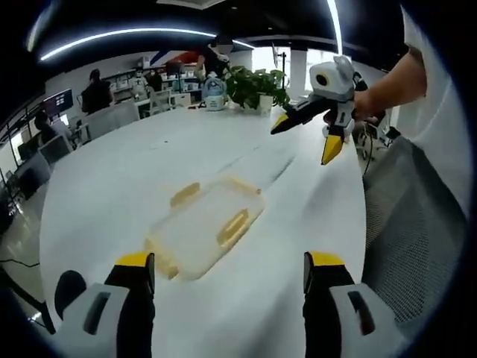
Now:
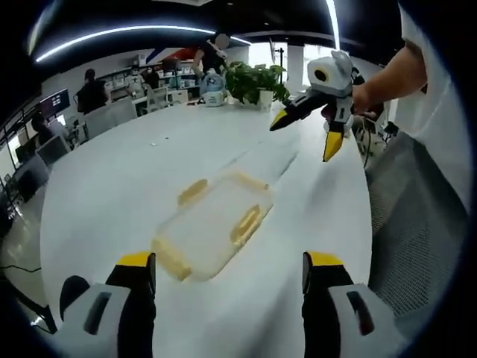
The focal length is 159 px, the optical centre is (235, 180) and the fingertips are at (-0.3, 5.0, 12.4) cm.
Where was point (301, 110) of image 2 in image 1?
[303, 115]
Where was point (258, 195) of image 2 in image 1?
[250, 200]
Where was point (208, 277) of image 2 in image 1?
[195, 277]
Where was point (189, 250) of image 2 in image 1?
[179, 250]
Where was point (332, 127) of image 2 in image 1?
[331, 130]
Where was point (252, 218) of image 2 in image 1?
[240, 222]
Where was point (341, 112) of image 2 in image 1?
[342, 117]
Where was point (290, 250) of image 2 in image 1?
[279, 255]
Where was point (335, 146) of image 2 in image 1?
[334, 149]
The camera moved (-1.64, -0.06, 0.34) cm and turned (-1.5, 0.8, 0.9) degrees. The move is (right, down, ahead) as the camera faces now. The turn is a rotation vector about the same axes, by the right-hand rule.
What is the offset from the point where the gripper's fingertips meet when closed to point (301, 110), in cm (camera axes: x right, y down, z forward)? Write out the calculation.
Same point in image 1: (303, 115)
Lens distortion: too large to triangulate
Estimated depth ≈ 26.6 cm
Right of the camera ≈ 12.8 cm
Down from the camera ≈ -13.6 cm
Offset = (right, down, depth) - fingertips = (12.8, -13.6, 26.6) - (-0.3, 5.0, 12.4) = (13.1, -18.6, 14.2) cm
Between the fingers? no
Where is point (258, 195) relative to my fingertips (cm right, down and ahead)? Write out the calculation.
Same point in image 1: (250, 200)
Lens distortion: small
With the camera's turn undone = (250, 200) rotated by (1.5, -0.8, -0.9) degrees = (248, 196)
Disparity in x = 248 - 258 = -10 px
Pixels from centre = 248 - 235 = 13 px
Depth = (focal length * move right - pixels from centre * move ahead) / disparity = (159 * (-1.64) - 13 * 0.34) / (-10) = (-260.76 - 4.42) / (-10) = -265.18 / (-10) = 26.5 cm
Right of the camera = (x - centre x) * depth / focal length = (258 - 235) * 26.5 / 159 = 3.8 cm
Down from the camera = (y - centre y) * depth / focal length = (195 - 180) * 26.5 / 159 = 2.5 cm
Offset = (right, down, depth) - fingertips = (3.8, 2.5, 26.5) - (-0.3, 5.0, 12.4) = (4.1, -2.5, 14.1) cm
Between the fingers? no
